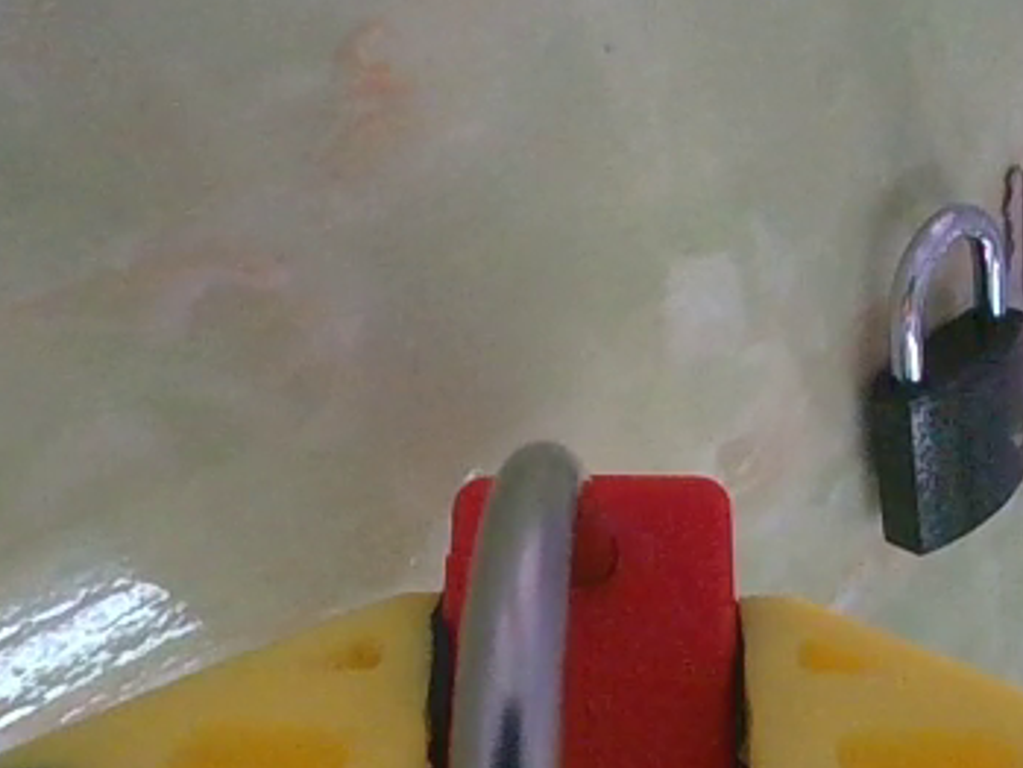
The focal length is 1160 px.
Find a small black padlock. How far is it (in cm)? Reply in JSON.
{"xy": [945, 411], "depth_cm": 16.9}
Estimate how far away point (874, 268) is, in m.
0.170
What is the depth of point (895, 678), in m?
0.075
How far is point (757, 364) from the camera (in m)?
0.157
